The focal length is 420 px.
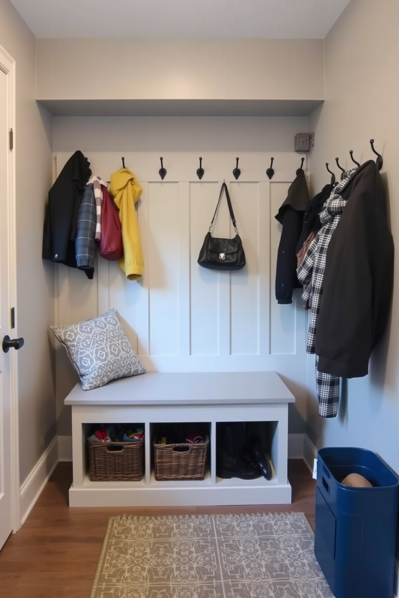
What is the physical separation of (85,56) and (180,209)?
0.98 m

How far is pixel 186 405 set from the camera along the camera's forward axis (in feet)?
7.38

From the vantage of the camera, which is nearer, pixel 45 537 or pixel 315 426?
pixel 45 537

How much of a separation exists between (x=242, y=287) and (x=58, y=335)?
1150 mm

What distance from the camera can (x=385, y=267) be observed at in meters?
1.63

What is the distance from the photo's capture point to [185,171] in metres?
2.63

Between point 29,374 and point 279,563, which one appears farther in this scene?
point 29,374

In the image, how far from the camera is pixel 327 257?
178cm

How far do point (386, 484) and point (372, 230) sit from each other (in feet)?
3.26

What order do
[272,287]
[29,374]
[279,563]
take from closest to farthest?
[279,563]
[29,374]
[272,287]

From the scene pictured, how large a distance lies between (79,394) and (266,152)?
183cm

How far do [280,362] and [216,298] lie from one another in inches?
23.2

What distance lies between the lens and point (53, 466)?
2.63 meters

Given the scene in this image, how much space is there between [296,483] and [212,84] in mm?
2325

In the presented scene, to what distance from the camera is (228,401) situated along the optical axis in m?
2.23

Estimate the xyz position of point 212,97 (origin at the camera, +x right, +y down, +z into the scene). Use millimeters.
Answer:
(73, -1119, 2340)

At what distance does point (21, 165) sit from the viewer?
6.86 ft

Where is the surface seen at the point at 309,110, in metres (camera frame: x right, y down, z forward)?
(0.67, -1.14, 2.54)

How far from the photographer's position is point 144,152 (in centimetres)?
262

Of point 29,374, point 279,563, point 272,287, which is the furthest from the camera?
point 272,287

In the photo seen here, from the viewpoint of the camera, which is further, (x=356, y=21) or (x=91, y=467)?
(x=91, y=467)

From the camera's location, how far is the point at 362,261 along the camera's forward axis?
5.24 ft

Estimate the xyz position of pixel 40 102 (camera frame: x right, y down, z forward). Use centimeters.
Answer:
(-89, -110, 236)
